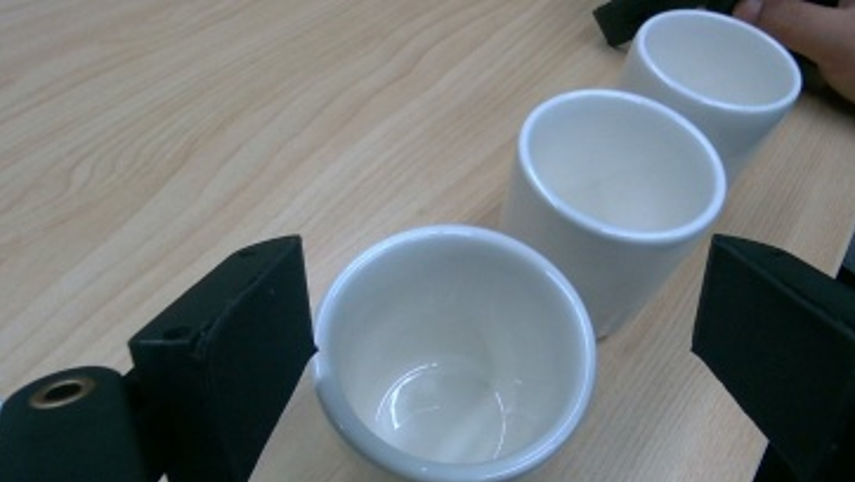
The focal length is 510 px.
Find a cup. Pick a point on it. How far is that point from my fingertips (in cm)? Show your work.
Where the fingertips would meet: at (497, 261), depth ≈ 10.8 cm
Cup: at (454, 360), depth ≈ 17.5 cm
Ahead = object depth - fingertip depth = 17.5 - 10.8 = 6.7 cm
Right of the fingertips ≈ -1.2 cm
Down from the fingertips ≈ 3.1 cm
Distance = sqrt(ahead^2 + right^2 + down^2) = sqrt(6.7^2 + (-1.2)^2 + 3.1^2) = 7.5 cm
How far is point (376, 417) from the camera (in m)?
0.168
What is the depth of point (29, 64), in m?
0.247
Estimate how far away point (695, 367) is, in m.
0.196
